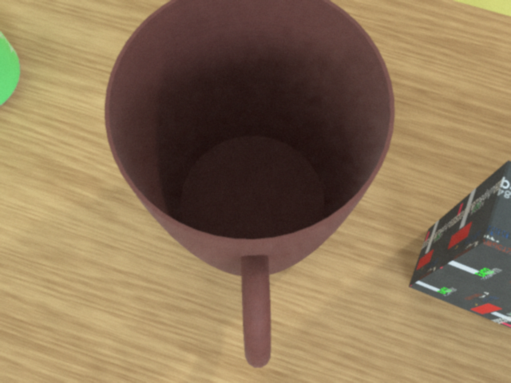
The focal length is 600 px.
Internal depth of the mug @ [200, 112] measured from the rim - 124 millimeters
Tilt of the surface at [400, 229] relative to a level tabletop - 0 deg
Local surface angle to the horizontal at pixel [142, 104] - 87 deg
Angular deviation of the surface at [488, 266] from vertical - 0 deg
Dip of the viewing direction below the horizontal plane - 73 deg
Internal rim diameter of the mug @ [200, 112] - 95 millimeters
